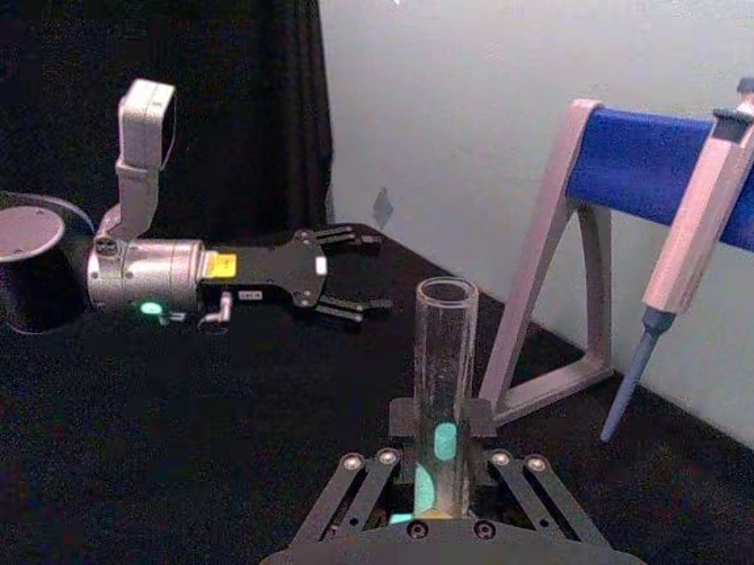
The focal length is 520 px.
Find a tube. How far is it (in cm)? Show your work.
Position in the image: (450, 428)
Endpoints: (414, 396), (468, 398)
Apparent size = √((468 − 414)² + (398 − 396)²) = 54 px
Actual size ≈ 1.5 cm
Depth = focal length × actual size ÷ apparent size = 520 × 1.5 ÷ 54 = 14.4 cm
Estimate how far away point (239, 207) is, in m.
1.03
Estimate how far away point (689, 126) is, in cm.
32.6
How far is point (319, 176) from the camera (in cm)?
104.5
